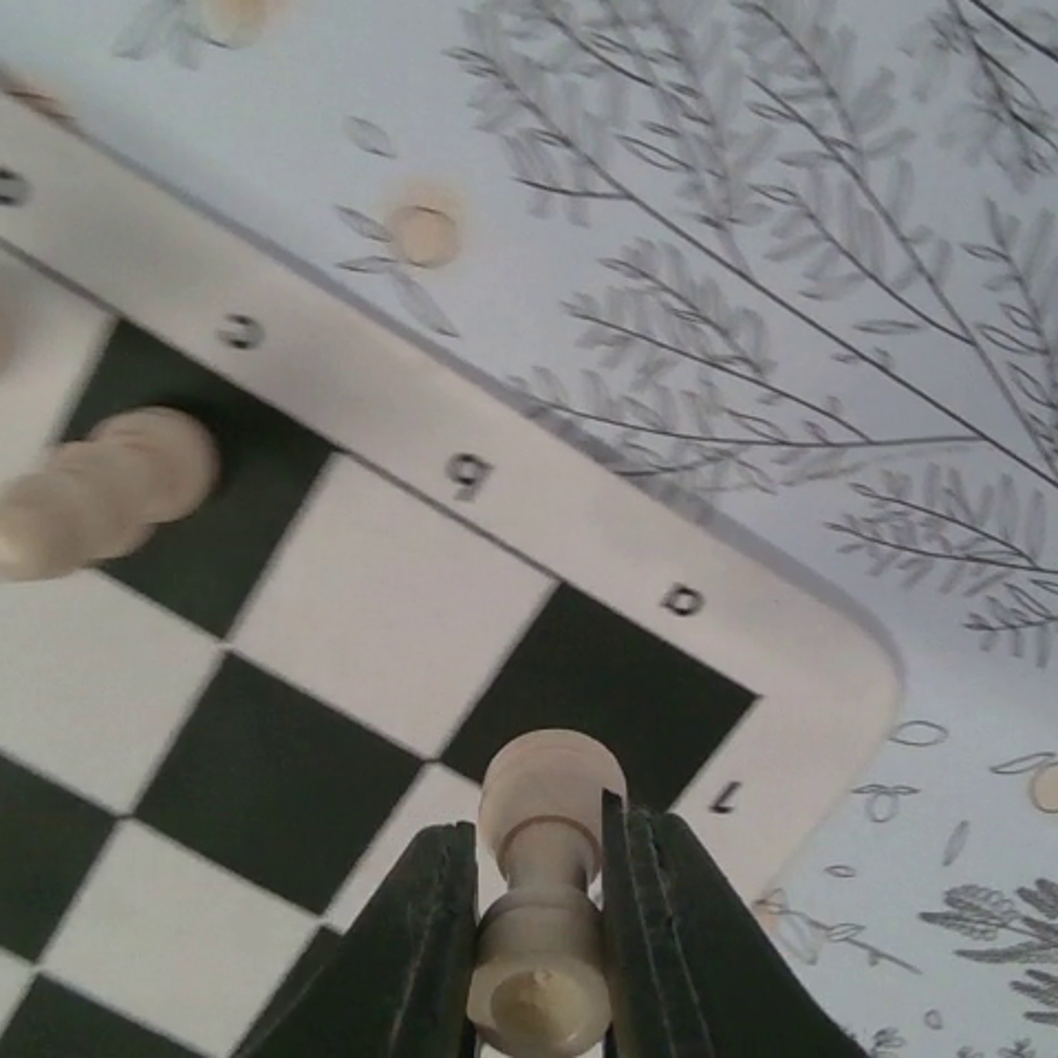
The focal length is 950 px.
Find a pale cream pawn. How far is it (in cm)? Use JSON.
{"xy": [120, 483], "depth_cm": 11.4}
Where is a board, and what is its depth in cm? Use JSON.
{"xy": [14, 816], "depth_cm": 15.7}
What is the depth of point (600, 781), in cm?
10.3
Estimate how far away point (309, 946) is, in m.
0.162
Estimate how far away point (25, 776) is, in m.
0.154
